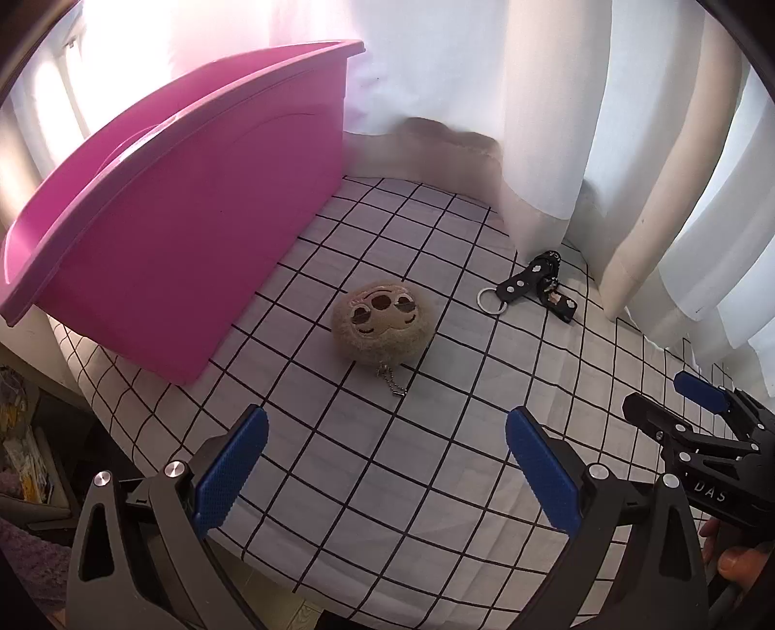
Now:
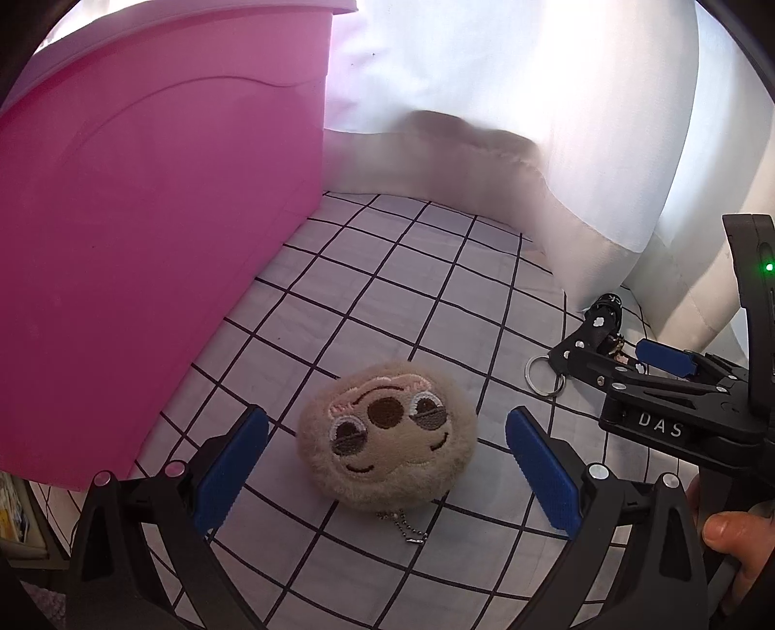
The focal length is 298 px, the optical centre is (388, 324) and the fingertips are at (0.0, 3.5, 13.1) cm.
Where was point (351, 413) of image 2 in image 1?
[362, 303]
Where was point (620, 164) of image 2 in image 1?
[543, 159]
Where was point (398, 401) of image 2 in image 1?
[388, 297]
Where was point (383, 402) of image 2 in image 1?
[380, 297]
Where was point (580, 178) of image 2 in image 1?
[518, 168]
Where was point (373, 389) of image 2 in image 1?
[375, 291]
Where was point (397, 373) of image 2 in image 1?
[388, 284]
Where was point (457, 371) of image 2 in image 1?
[430, 293]
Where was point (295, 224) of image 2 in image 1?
[323, 200]
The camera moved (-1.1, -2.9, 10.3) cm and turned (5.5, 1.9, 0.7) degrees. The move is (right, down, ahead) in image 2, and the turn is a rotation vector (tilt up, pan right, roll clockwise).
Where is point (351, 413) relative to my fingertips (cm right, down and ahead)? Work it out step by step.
In image 1: (362, 303)
Lens distortion: small
With the camera's turn undone = (362, 303) rotated by (-5.5, -1.9, -0.7) degrees = (352, 332)
Parallax in y = 332 - 413 = -81 px
Pixels from centre = 332 - 324 = 8 px
Depth = (focal length × move down - pixels from centre × move ahead) / parallax = (298 × (-2.9) - 8 × 10.3) / (-81) = (-864.2 - 82.4) / (-81) = -946.6 / (-81) = 11.7 cm
Right of the camera ≈ -1.5 cm
Down from the camera ≈ 3.7 cm
From the fingertips = (right, down, depth) - fingertips = (-1.5, 3.7, 11.7) - (0.0, 3.5, 13.1) = (-1.5, 0.2, -1.4) cm
Is that point where the fingertips would close? yes
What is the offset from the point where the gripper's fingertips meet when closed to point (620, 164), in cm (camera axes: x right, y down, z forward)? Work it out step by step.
In image 1: (543, 159)
Lens distortion: too large to triangulate
Depth ≈ 11.3 cm
Right of the camera ≈ 13.4 cm
Down from the camera ≈ -9.2 cm
From the fingertips = (right, down, depth) - fingertips = (13.4, -9.2, 11.3) - (0.0, 3.5, 13.1) = (13.4, -12.7, -1.8) cm
Is that point where the fingertips would close? no
